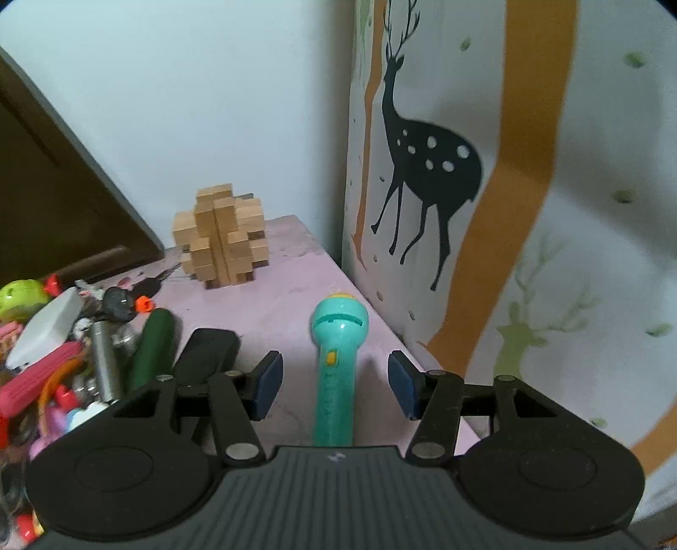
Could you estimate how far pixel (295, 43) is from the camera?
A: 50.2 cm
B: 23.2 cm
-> B
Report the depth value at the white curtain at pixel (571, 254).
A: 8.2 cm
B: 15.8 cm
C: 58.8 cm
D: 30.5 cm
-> A
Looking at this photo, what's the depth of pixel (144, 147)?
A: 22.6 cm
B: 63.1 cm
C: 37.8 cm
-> A
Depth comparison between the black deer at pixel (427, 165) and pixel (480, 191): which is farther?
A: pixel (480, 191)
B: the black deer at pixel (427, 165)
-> B
